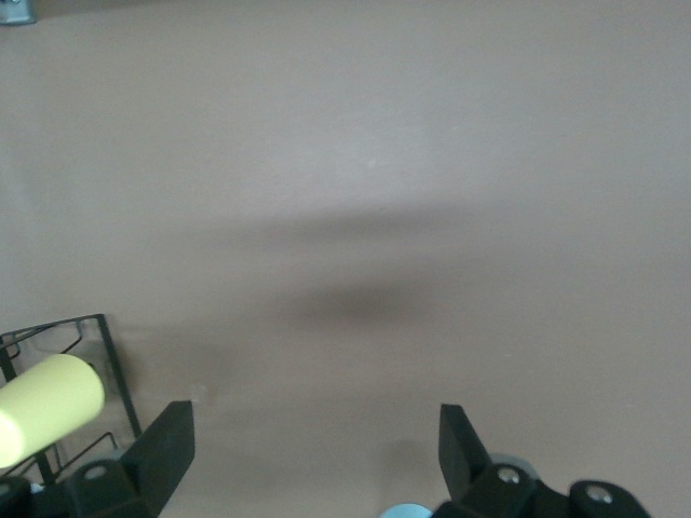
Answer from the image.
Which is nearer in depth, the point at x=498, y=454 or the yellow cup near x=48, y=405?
The yellow cup near x=48, y=405 sits closer.
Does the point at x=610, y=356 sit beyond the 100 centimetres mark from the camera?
No
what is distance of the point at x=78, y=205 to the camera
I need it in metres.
About 0.456 metres from the camera.
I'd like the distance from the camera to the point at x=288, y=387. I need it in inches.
Maybe 19.1 inches.
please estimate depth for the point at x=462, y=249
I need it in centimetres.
I'd say 45.1 centimetres.
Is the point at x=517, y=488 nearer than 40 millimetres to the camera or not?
No
